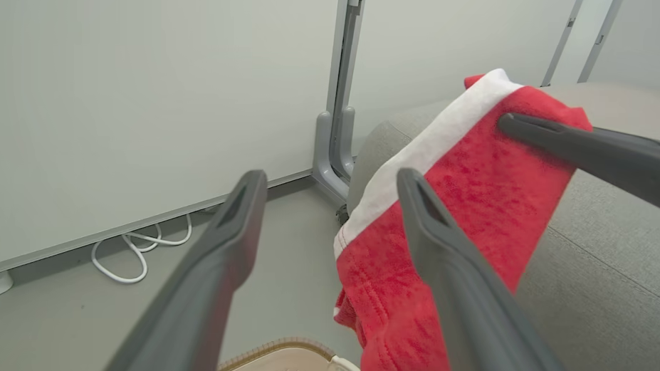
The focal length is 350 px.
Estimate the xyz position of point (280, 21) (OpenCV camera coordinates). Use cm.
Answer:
(-9.8, -32.2, 65.8)

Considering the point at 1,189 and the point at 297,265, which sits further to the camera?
the point at 297,265

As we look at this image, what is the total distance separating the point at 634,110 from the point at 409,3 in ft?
1.799

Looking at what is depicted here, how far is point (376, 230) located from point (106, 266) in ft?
2.319

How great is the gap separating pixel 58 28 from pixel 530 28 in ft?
4.358

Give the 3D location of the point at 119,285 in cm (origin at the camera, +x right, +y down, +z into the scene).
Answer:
(-39.8, 19.0, 68.3)

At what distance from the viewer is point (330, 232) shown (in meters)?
0.856

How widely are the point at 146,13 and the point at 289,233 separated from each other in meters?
0.532

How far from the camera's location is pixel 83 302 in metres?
0.648

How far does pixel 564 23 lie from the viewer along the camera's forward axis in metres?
1.252

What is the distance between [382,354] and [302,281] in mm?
573

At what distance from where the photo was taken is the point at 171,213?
29.50 inches

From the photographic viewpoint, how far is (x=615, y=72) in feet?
3.932

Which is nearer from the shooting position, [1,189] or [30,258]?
[1,189]

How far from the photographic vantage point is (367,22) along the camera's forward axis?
2.556ft

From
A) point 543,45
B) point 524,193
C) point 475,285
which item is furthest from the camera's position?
point 543,45

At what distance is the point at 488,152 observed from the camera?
0.575ft

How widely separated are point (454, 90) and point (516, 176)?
1040 mm

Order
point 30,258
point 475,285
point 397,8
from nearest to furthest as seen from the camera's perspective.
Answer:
point 475,285 → point 30,258 → point 397,8

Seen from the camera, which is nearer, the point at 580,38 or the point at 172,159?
the point at 172,159

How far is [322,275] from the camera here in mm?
752

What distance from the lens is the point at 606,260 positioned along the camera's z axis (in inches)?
14.15

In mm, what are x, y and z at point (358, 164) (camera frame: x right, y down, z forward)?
(57, -41, 678)
